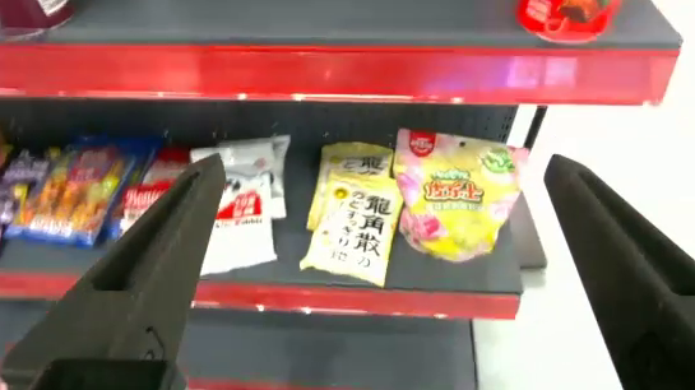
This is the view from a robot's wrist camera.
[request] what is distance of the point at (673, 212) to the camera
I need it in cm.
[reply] 129.3 cm
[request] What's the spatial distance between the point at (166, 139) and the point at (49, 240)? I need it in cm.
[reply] 26.6 cm
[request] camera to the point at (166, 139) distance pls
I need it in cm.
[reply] 83.5 cm
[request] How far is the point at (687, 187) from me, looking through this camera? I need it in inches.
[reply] 52.5 in
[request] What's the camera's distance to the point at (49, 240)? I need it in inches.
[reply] 27.7 in
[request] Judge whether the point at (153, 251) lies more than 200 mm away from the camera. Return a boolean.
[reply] false
